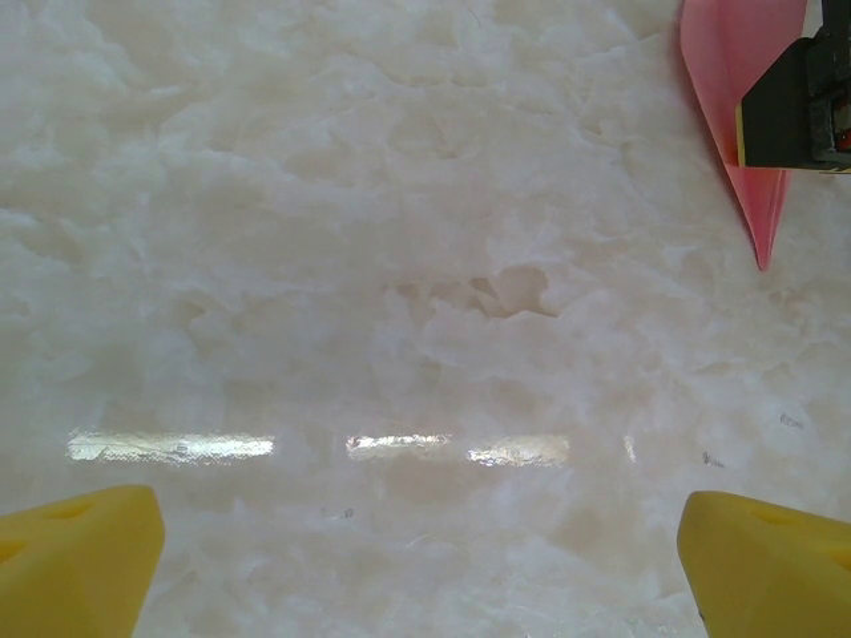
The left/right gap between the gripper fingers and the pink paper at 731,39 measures 18.7 centimeters to the right.
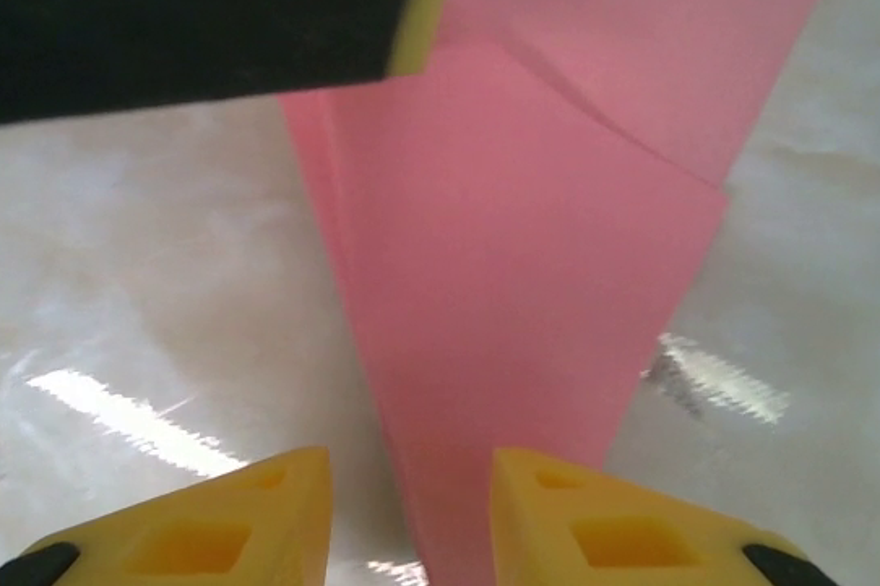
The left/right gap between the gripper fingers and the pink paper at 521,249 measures 1.8 centimeters to the right.
